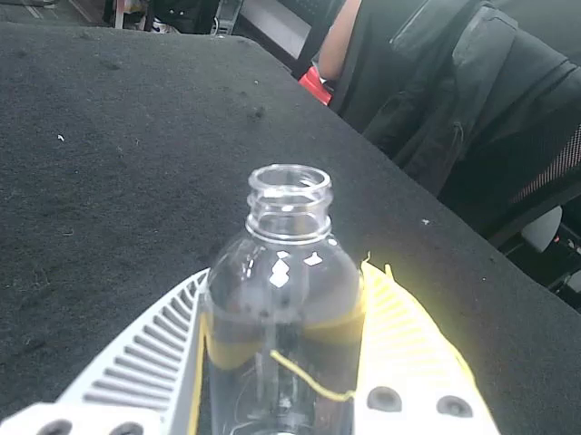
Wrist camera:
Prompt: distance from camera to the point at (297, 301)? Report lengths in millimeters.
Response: 101

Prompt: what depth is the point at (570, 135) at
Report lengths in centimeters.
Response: 51.1

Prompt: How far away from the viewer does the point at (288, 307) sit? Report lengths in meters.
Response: 0.101

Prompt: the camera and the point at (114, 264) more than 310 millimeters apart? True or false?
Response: false

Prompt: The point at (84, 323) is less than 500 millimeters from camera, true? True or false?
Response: true

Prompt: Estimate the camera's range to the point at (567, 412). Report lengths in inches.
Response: 11.7

